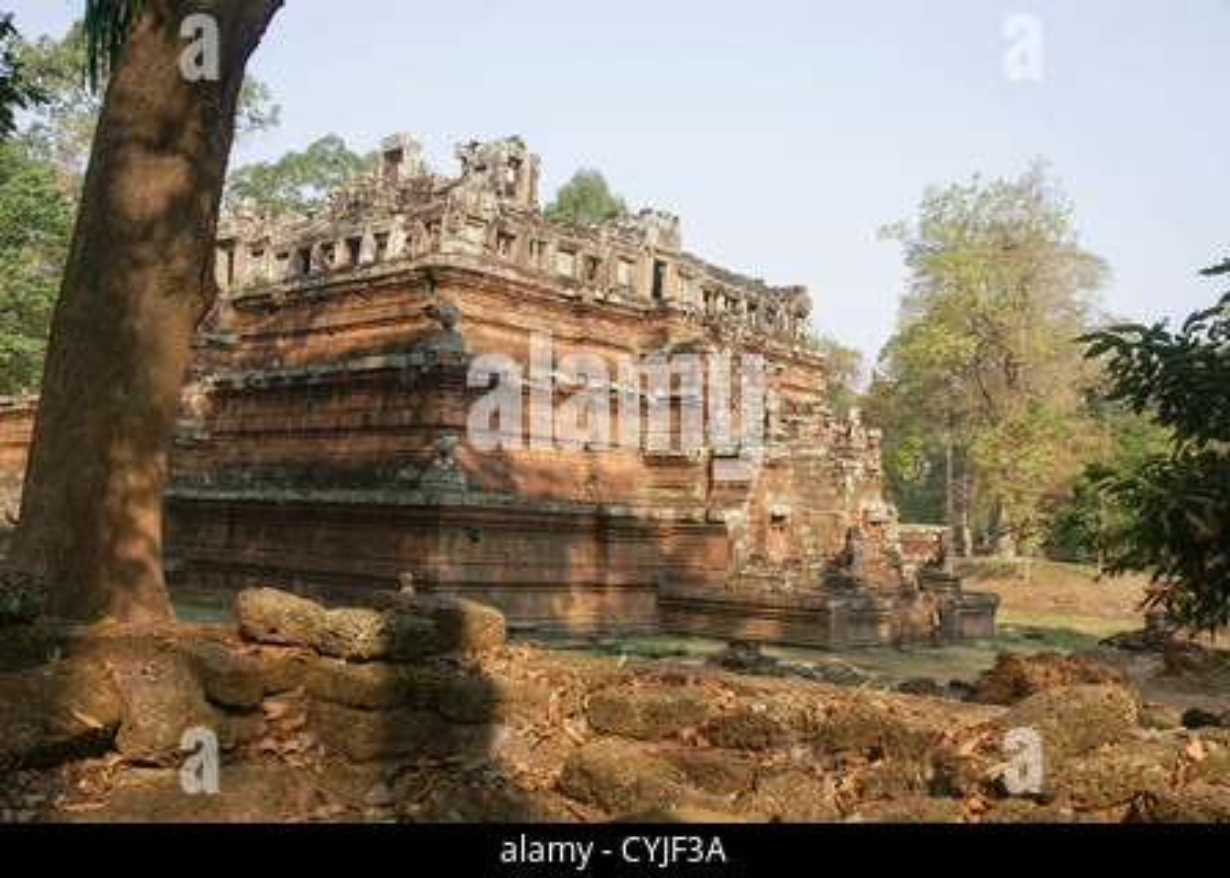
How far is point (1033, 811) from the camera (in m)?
3.989
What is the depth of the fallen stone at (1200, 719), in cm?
651.2
